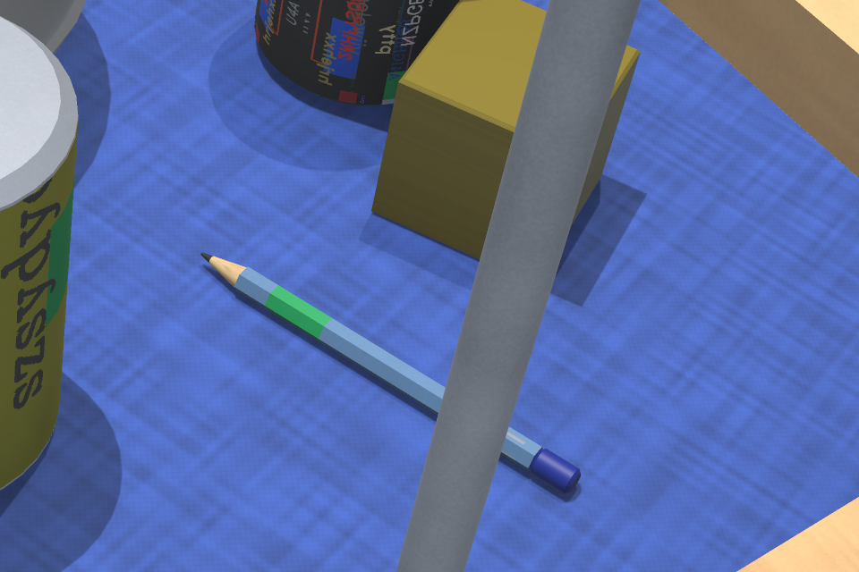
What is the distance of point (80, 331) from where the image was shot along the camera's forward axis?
22.72 inches

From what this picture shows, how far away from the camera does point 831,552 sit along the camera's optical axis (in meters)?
0.548

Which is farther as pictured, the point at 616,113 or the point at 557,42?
the point at 616,113

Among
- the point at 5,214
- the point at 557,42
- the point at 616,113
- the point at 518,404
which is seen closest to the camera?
the point at 557,42

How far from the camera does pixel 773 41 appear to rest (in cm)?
28.4

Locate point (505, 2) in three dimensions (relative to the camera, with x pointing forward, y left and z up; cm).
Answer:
(61.8, -2.2, 8.2)

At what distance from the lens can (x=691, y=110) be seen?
0.681 metres

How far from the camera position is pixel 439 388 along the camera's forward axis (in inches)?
22.63

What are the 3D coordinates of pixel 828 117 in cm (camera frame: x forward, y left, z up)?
(28.1, -5.2, 2.2)

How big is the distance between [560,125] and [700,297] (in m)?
0.313

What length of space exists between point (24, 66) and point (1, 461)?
0.102m

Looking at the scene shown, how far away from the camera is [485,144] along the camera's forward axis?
58.9 cm

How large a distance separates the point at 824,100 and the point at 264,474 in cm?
30.0

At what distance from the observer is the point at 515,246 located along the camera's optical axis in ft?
1.113

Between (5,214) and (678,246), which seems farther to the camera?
(678,246)

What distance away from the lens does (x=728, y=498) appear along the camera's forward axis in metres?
0.575

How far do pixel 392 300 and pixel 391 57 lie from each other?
0.079m

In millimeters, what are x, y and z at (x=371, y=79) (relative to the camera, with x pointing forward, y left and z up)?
(641, 17, 62)

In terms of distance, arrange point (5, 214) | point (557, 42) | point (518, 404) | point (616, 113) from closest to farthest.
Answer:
1. point (557, 42)
2. point (5, 214)
3. point (518, 404)
4. point (616, 113)

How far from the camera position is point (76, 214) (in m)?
0.606

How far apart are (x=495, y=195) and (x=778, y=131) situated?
0.410 feet

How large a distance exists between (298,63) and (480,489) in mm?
282
